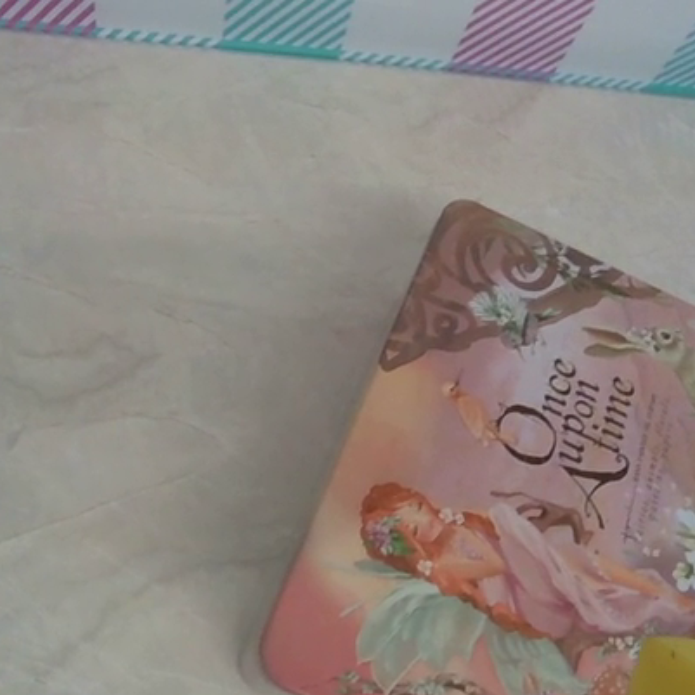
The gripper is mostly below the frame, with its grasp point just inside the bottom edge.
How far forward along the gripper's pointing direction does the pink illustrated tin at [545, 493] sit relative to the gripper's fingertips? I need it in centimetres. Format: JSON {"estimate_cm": 16.7}
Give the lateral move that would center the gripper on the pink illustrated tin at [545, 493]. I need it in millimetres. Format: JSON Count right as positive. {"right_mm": 106}
